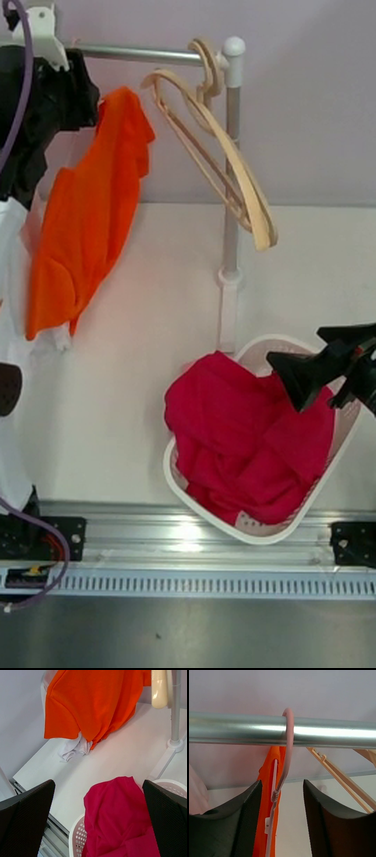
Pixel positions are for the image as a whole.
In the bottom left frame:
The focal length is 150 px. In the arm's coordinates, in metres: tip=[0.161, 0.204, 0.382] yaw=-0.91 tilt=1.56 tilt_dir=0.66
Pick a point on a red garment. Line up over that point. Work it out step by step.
Red garment: pixel (125, 826)
Spot straight below the gripper: (137, 838)
Offset right in the image: about -0.024 m
Offset up in the image: about 0.030 m
Image right, in the arm's axes = (cos(yaw), sin(yaw)) = (cos(-0.91), sin(-0.91)) = (0.614, -0.790)
Image up, in the arm's axes = (-sin(yaw), cos(yaw)) = (0.790, 0.614)
Move = offset right * image right + offset up * image up = -0.024 * (0.614, -0.790) + 0.030 * (0.790, 0.614) = (0.009, 0.037) m
New position = tip + move = (0.161, 0.204) + (0.009, 0.037) = (0.170, 0.241) m
Distance to move = sqrt(0.009^2 + 0.037^2) = 0.038 m
Already lined up (within 0.02 m)? 0.038 >= 0.02, so no
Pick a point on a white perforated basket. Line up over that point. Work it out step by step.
White perforated basket: pixel (77, 833)
Spot straight below the gripper: (137, 838)
Offset right in the image: about -0.173 m
Offset up in the image: about 0.035 m
Image right, in the arm's axes = (cos(yaw), sin(yaw)) = (cos(-0.91), sin(-0.91)) = (0.614, -0.790)
Image up, in the arm's axes = (-sin(yaw), cos(yaw)) = (0.790, 0.614)
Move = offset right * image right + offset up * image up = -0.173 * (0.614, -0.790) + 0.035 * (0.790, 0.614) = (-0.079, 0.158) m
New position = tip + move = (0.161, 0.204) + (-0.079, 0.158) = (0.082, 0.362) m
Distance to move = sqrt((-0.079)^2 + 0.158^2) = 0.177 m
Already lined up (within 0.02 m)? 0.177 >= 0.02, so no
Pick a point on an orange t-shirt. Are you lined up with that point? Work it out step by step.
Orange t-shirt: pixel (90, 701)
Spot straight below the gripper: (137, 838)
Offset right in the image: about -0.078 m
Offset up in the image: about 0.420 m
Image right, in the arm's axes = (cos(yaw), sin(yaw)) = (cos(-0.91), sin(-0.91)) = (0.614, -0.790)
Image up, in the arm's axes = (-sin(yaw), cos(yaw)) = (0.790, 0.614)
Move = offset right * image right + offset up * image up = -0.078 * (0.614, -0.790) + 0.420 * (0.790, 0.614) = (0.284, 0.320) m
New position = tip + move = (0.161, 0.204) + (0.284, 0.320) = (0.445, 0.524) m
Distance to move = sqrt(0.284^2 + 0.320^2) = 0.428 m
Lined up (within 0.02 m)? 0.428 >= 0.02, so no
